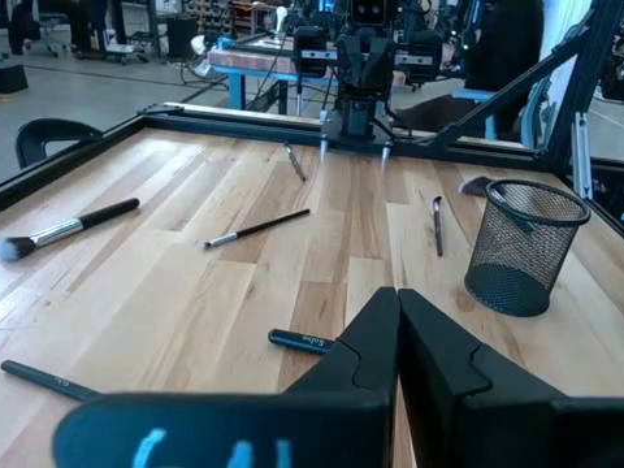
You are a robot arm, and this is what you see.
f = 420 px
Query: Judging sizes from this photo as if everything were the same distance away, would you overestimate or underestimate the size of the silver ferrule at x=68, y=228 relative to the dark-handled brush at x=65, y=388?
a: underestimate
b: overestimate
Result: a: underestimate
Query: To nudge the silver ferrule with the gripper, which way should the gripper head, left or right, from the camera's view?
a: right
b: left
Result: b: left
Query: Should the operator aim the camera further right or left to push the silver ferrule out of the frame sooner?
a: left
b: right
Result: b: right
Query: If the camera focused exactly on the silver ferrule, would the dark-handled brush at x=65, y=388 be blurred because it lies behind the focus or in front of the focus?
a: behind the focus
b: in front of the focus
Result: b: in front of the focus
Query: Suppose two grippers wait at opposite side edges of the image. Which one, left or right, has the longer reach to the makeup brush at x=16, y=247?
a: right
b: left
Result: a: right
